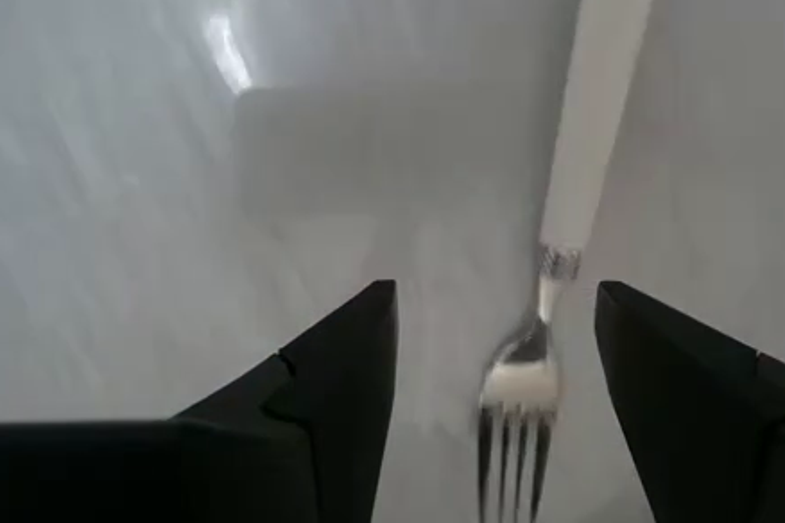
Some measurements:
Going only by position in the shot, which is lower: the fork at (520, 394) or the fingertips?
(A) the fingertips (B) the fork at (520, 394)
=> B
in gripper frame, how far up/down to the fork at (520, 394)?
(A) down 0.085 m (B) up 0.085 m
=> A
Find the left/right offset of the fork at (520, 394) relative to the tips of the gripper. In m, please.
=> right 0.018 m
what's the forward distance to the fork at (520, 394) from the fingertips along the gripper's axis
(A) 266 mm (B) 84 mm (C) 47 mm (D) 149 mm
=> B
